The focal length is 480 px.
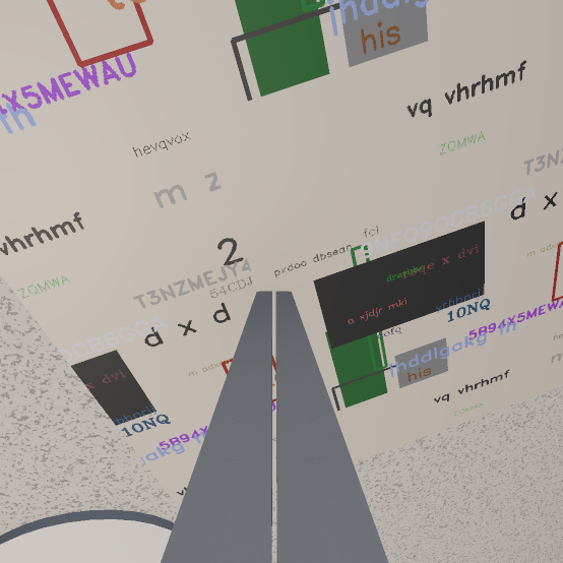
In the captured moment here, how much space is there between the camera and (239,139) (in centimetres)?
11.8

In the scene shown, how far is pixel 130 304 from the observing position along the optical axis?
0.137 m

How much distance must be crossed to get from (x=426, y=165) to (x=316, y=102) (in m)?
0.038

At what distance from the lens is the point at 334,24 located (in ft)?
0.357

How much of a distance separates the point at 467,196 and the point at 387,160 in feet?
0.101

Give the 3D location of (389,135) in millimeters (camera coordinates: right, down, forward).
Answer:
(29, -39, 127)

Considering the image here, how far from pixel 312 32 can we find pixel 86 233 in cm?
7.4

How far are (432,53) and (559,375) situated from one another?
15.5cm

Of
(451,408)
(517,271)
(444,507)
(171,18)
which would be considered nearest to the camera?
(171,18)

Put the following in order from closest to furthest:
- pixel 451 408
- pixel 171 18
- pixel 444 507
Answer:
pixel 171 18
pixel 451 408
pixel 444 507

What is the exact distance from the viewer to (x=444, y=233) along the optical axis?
5.85 inches

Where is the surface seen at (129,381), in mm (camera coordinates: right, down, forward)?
(-49, 32, 153)

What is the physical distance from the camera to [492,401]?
0.672 feet

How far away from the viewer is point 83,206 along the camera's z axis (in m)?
0.119

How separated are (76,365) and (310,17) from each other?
0.379 feet

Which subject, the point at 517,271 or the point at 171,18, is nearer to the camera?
the point at 171,18

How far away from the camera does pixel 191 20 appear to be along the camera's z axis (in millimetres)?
102

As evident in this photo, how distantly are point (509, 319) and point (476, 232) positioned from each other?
0.152 ft

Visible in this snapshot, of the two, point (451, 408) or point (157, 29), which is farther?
point (451, 408)

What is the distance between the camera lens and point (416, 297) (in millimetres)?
161

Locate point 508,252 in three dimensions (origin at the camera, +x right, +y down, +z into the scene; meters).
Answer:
(0.076, -0.010, 0.159)

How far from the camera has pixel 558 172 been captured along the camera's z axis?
14.6cm
